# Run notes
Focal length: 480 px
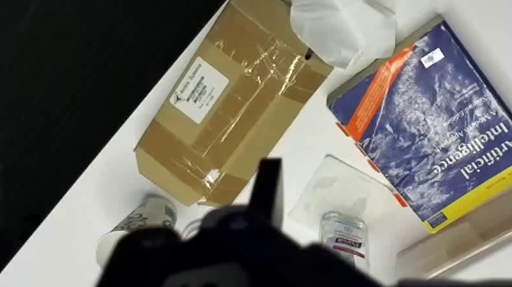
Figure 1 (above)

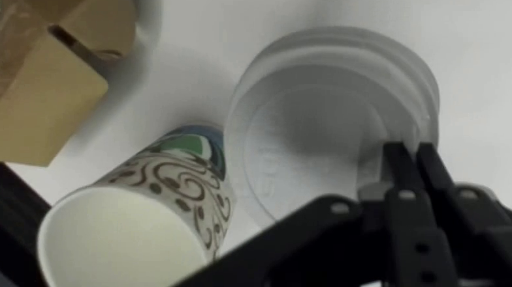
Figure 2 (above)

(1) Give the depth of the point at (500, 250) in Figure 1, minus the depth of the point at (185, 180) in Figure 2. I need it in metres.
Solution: 0.320 m
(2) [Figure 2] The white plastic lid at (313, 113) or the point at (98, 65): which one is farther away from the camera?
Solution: the point at (98, 65)
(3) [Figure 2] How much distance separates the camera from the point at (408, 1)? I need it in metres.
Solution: ~0.257 m
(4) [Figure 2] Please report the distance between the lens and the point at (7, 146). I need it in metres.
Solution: ~0.307 m
